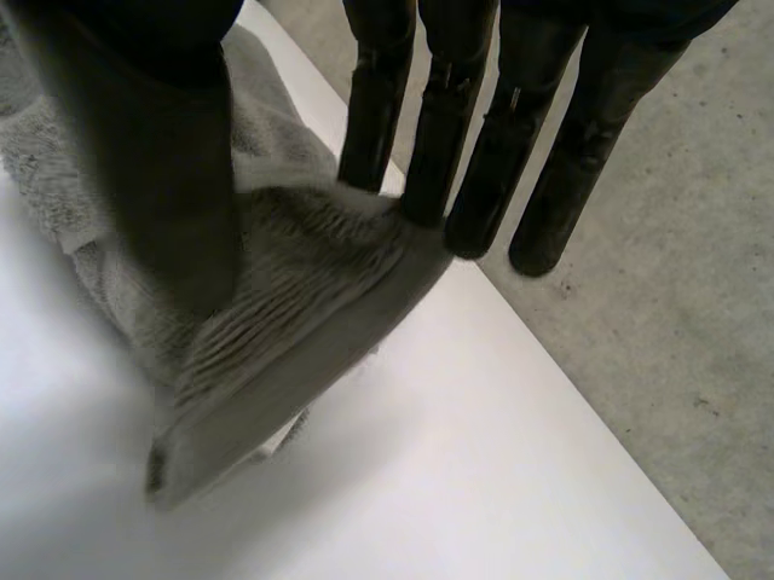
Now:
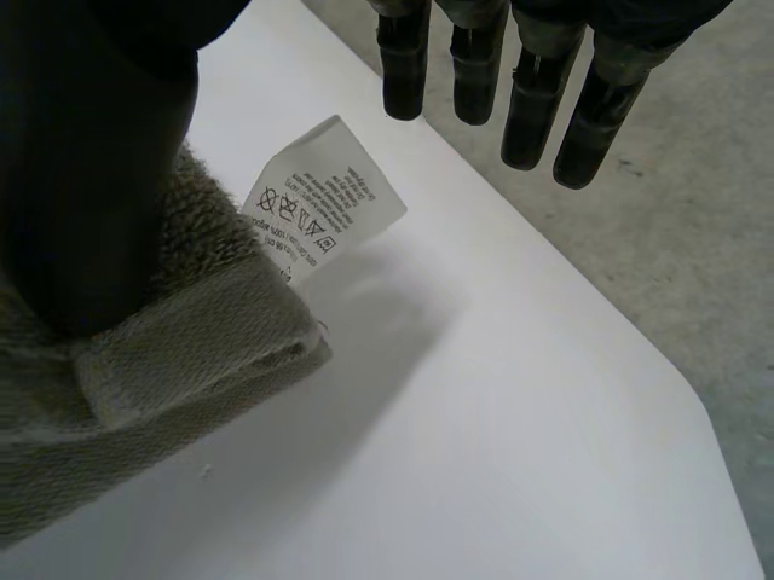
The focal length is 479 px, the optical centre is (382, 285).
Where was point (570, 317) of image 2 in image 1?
[648, 536]
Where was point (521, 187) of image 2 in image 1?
[607, 401]
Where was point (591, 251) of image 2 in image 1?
[668, 471]
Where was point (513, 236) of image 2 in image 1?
[599, 449]
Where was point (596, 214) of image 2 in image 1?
[674, 439]
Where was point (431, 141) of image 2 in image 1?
[535, 353]
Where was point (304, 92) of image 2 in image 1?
[453, 317]
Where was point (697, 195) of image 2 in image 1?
[770, 443]
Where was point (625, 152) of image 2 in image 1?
[703, 393]
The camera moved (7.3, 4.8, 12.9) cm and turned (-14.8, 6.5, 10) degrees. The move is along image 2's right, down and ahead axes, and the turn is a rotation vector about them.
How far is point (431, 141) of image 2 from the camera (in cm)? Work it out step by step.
In image 1: (535, 353)
Lens distortion: small
Without the rotation = (535, 353) rotated by (14.8, -6.5, -10) degrees = (476, 207)
Shift in y = 207 - 141 = 66 px
Pixels from centre = 207 - 285 = -78 px
Depth = (focal length × move down - pixels from centre × move ahead) / shift = (479 × 4.8 - (-78) × 12.9) / 66 = (2299.2 - (-1006.2)) / 66 = 3305.4 / 66 = 50.1 cm
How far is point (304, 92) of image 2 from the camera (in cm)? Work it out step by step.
In image 1: (453, 317)
Lens distortion: small
Without the rotation = (453, 317) rotated by (14.8, -6.5, -10) degrees = (393, 185)
Shift in y = 185 - 92 = 93 px
Pixels from centre = 185 - 285 = -100 px
Depth = (focal length × move down - pixels from centre × move ahead) / shift = (479 × 4.8 - (-100) × 12.9) / 93 = (2299.2 - (-1290)) / 93 = 3589.2 / 93 = 38.6 cm
